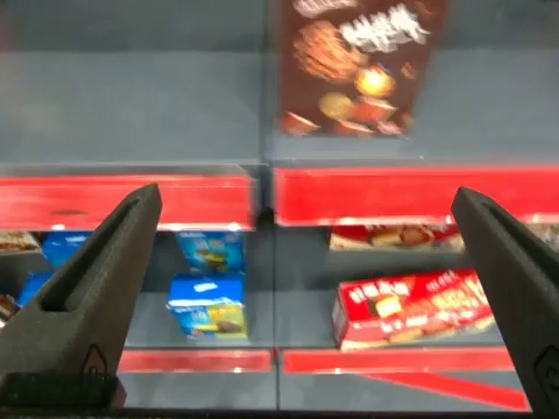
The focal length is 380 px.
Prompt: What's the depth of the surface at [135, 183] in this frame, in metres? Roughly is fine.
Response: Somewhere near 0.26 m.

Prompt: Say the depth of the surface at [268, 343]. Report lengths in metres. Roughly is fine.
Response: Estimated at 0.60 m.

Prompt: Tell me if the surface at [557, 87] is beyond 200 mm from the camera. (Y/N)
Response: Y

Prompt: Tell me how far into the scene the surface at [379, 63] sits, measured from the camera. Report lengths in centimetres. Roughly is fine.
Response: Estimated at 23 cm.

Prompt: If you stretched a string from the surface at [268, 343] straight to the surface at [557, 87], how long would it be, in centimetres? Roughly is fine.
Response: About 49 cm apart.

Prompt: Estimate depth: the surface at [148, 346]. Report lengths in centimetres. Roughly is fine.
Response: The depth is 59 cm.

